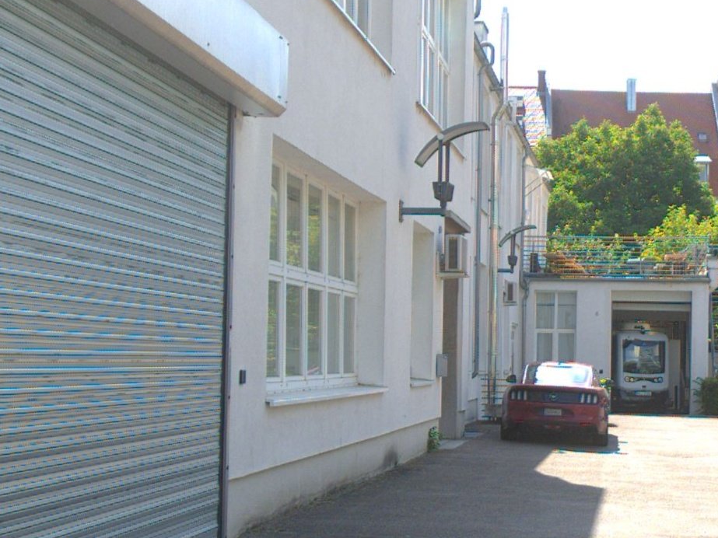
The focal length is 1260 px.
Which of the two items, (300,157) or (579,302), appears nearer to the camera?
(300,157)

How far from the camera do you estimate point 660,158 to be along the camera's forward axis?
68.3 metres

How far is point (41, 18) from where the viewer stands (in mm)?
6576

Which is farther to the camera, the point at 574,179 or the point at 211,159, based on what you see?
the point at 574,179

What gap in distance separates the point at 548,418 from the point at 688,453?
2.43 metres

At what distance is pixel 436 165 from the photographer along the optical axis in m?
18.7

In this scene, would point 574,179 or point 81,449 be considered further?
point 574,179

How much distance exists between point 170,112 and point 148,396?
1.73 m

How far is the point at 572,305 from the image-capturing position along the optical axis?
127ft

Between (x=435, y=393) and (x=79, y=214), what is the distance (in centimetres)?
1205

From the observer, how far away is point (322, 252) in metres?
13.6

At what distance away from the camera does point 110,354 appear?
737 cm

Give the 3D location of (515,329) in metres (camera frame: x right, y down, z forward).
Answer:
(4.71, 1.73, 37.82)

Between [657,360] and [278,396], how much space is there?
30.6 meters

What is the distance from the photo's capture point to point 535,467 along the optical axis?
52.3 ft

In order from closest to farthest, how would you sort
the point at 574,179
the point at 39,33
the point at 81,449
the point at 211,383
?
the point at 39,33 → the point at 81,449 → the point at 211,383 → the point at 574,179

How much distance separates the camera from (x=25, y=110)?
6333 mm

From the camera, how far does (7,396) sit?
20.5ft

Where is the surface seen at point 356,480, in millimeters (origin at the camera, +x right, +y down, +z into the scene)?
(-29, 2189, 13693)

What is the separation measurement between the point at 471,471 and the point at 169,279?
7676 millimetres

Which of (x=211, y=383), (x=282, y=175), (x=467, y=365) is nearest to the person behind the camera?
(x=211, y=383)

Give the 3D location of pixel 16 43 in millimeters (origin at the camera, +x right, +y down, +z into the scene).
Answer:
(-1606, -1016, 6291)

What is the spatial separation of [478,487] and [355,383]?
6.45 feet
